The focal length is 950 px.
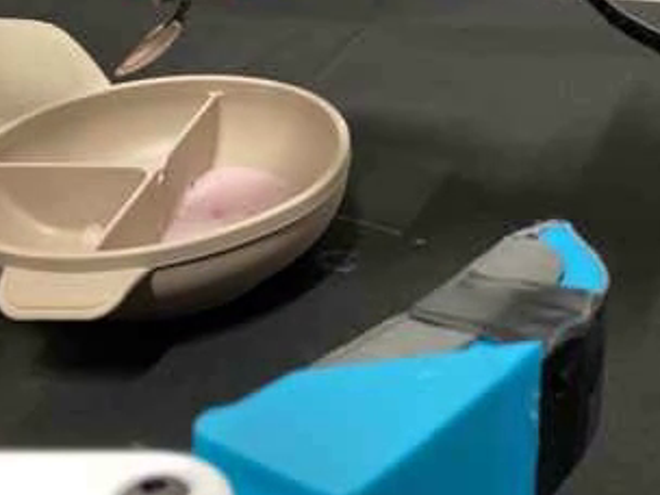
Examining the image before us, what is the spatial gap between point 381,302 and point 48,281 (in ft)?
0.424

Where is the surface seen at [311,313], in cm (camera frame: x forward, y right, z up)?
(40.3, -0.7, -2.7)

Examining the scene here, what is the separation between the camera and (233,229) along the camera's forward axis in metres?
0.370

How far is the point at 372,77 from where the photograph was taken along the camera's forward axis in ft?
1.922

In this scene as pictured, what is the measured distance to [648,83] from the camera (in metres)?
0.538

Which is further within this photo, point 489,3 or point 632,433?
point 489,3

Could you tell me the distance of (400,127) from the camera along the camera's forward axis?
0.527 m

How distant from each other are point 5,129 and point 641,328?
300 mm

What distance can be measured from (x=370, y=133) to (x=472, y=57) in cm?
11.3

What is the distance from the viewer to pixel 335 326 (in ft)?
1.292

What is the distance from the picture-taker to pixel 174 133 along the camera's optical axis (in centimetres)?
49.4

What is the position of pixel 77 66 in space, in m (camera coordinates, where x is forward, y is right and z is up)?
(0.540, -0.140, 0.102)

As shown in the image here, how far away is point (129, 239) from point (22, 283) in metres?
0.053

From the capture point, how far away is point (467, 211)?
0.449 meters

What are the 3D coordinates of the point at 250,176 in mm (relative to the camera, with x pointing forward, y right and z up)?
(479, -39, 36)

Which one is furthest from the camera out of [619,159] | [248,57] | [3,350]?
[248,57]

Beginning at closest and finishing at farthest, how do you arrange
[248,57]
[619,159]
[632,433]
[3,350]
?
1. [632,433]
2. [3,350]
3. [619,159]
4. [248,57]

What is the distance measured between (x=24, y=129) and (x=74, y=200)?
0.165 feet

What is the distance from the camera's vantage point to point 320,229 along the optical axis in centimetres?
41.0

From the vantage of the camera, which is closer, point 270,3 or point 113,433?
point 113,433

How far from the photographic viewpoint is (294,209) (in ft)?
1.251

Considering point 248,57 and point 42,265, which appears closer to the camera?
point 42,265

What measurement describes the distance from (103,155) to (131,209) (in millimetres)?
91
